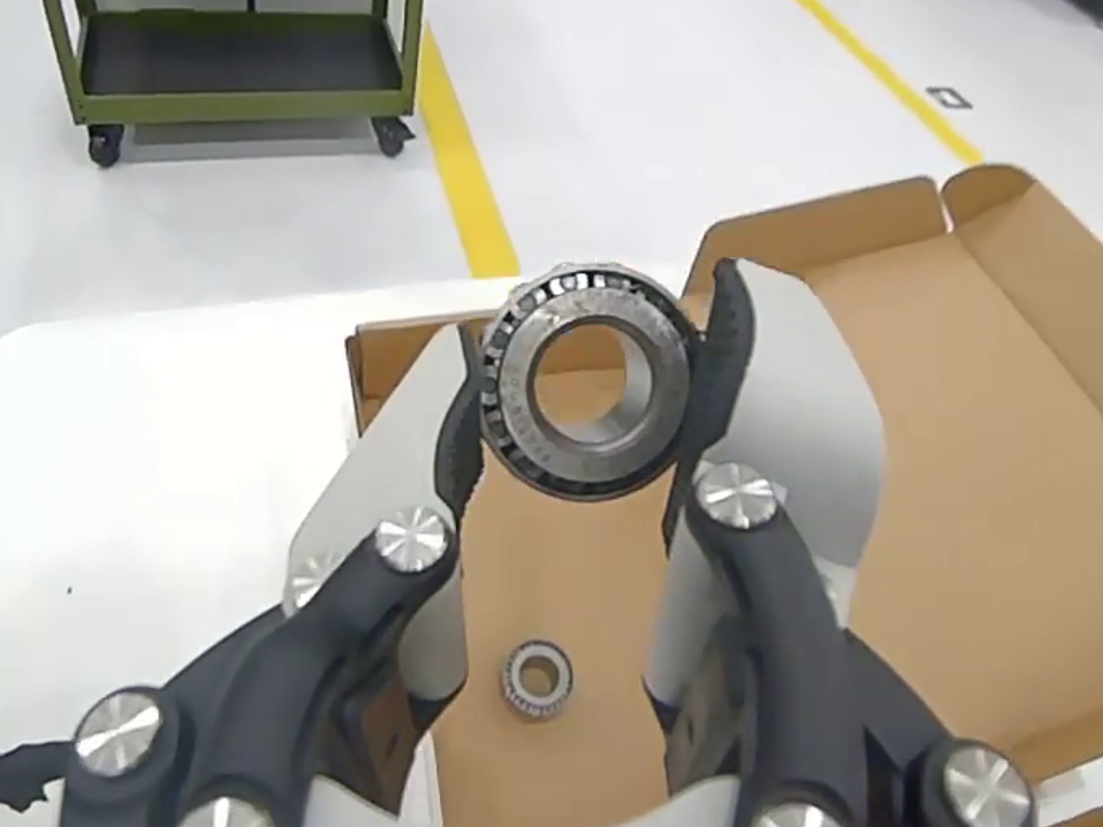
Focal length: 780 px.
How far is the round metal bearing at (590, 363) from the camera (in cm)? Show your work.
Actual span: about 3.7 cm
Edge pixels: (590, 266), (590, 499)
Span in the image = 499 - 266 = 233 px
Distance from the camera = focal length * actual span / span in the image = 780 * 3.7 / 233 = 12.4 cm
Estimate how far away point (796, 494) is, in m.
0.09
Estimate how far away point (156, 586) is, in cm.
41.5
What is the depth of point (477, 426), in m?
0.12
